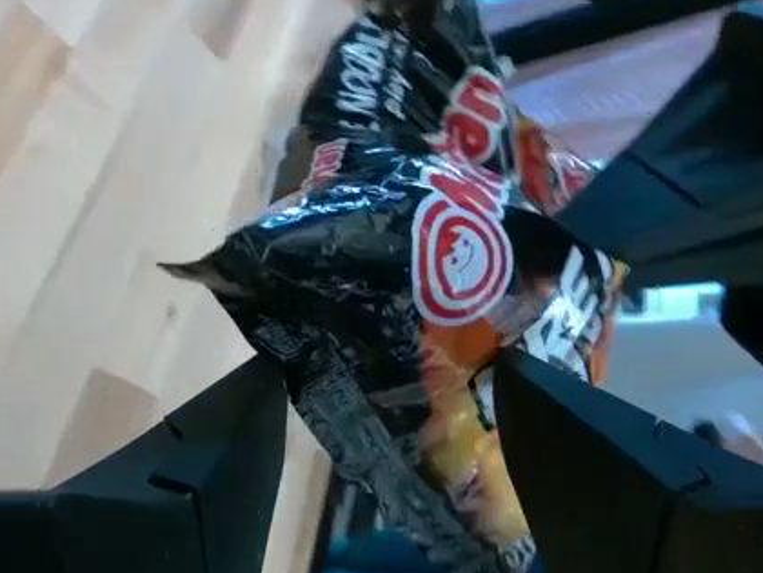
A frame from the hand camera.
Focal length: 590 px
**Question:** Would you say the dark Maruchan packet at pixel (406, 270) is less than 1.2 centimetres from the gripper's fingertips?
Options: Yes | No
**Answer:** No

